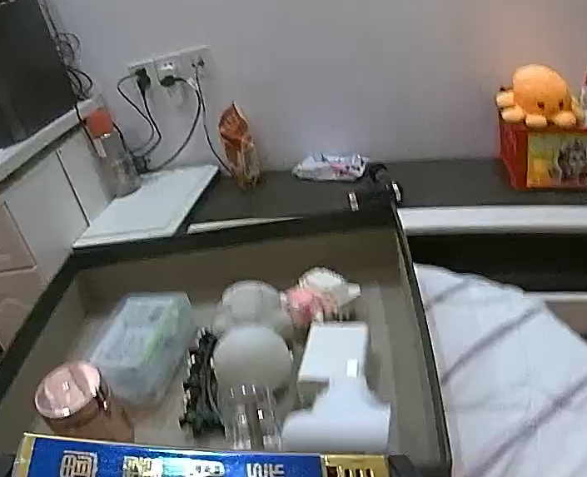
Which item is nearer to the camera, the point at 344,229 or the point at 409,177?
the point at 344,229

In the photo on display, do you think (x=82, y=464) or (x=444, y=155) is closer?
(x=82, y=464)

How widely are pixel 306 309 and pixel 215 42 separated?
3.796 feet

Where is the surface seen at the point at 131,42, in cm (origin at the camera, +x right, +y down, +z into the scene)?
(-43.2, -57.5, 134.9)

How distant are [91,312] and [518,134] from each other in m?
1.014

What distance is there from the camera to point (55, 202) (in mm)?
1219

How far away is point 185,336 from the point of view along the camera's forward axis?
361 mm

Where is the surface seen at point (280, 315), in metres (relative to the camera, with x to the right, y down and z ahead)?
(-0.008, 0.049, 0.326)

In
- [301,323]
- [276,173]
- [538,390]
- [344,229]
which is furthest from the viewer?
[276,173]

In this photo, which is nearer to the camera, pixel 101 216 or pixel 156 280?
pixel 156 280

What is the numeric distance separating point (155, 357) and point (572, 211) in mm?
1034

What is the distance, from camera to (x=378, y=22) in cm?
123.2

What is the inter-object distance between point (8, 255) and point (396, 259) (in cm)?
104.4

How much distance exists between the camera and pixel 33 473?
0.270 ft

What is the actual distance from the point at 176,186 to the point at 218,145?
0.591 ft

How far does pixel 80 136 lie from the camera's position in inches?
52.67

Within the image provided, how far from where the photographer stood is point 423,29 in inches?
48.05

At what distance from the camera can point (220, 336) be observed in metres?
0.327

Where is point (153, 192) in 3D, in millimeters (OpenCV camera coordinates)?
(-392, -136, 1425)

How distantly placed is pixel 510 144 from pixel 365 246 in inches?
36.41

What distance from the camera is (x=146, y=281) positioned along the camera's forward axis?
1.406 feet

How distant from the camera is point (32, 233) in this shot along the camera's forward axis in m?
1.118

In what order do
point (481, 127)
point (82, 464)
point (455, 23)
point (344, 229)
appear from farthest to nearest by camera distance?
point (481, 127) → point (455, 23) → point (344, 229) → point (82, 464)
